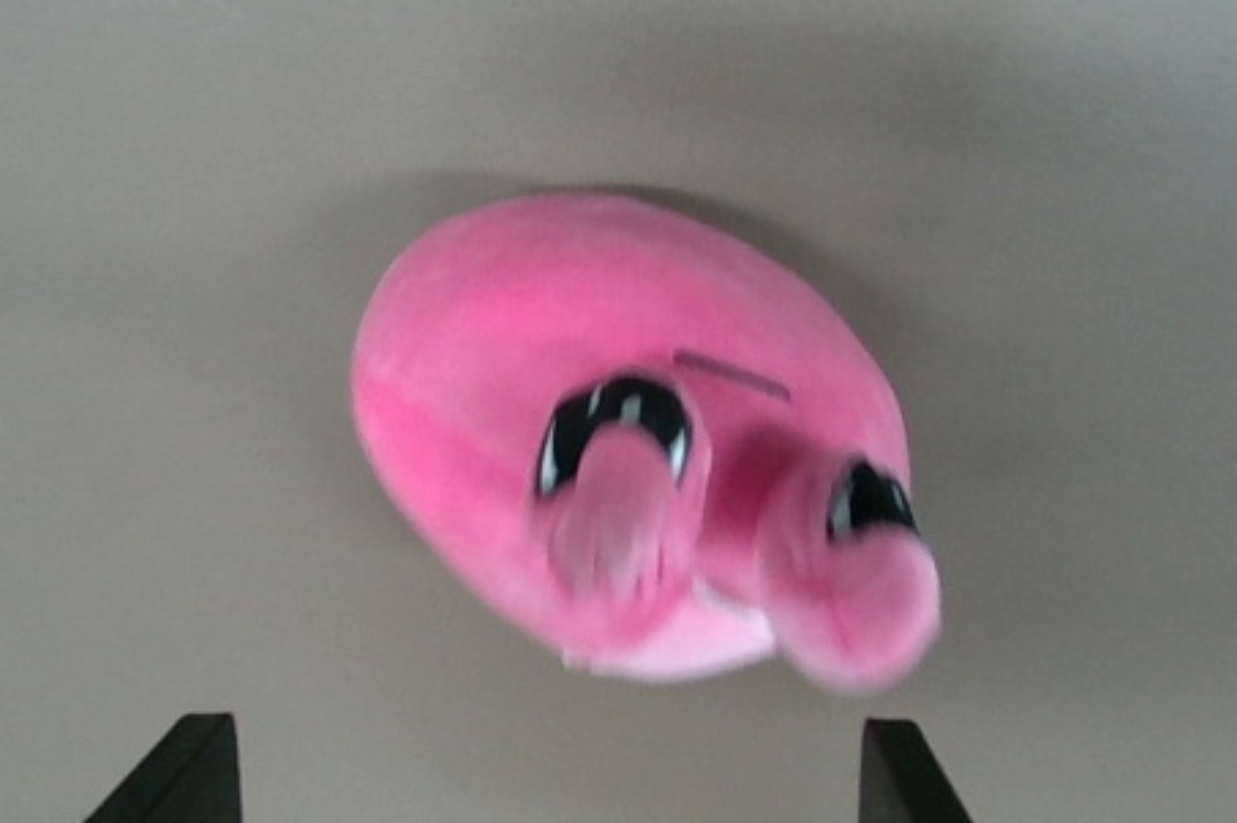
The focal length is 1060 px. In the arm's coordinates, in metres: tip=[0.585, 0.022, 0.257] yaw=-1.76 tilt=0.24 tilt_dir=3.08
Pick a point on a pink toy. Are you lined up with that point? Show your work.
Pink toy: at (641, 437)
Going straight down, the gripper lands at: (560, 476)
Error right in the image ≈ 0.020 m
Error up in the image ≈ 0.011 m
Image right, in the arm's axes = (cos(yaw), sin(yaw)) = (cos(-1.76), sin(-1.76)) = (-0.188, -0.982)
Image up, in the arm's axes = (-sin(yaw), cos(yaw)) = (0.982, -0.188)
Move = error right × image right + error up × image up = 0.020 × (-0.188, -0.982) + 0.011 × (0.982, -0.188) = (0.007, -0.022) m
Goal = tip + move = (0.585, 0.022) + (0.007, -0.022) = (0.592, 0.000) m
Length of the move = √(0.007² + (-0.022)²) = 0.023 m
Lined up (within 0.02 m)? 0.023 ≥ 0.02, so no
